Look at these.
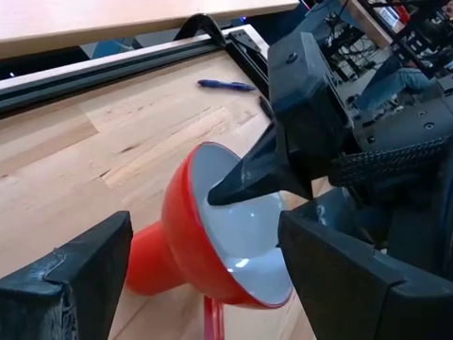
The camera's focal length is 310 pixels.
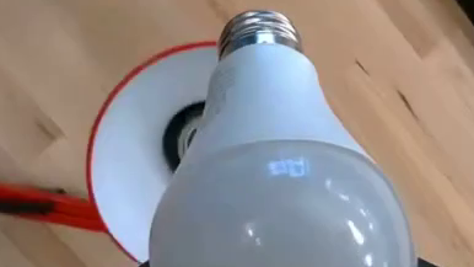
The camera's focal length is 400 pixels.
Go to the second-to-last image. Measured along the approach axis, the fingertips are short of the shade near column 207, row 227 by 2.7 inches.
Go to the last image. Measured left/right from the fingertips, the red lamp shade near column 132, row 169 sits 2.5 inches left.
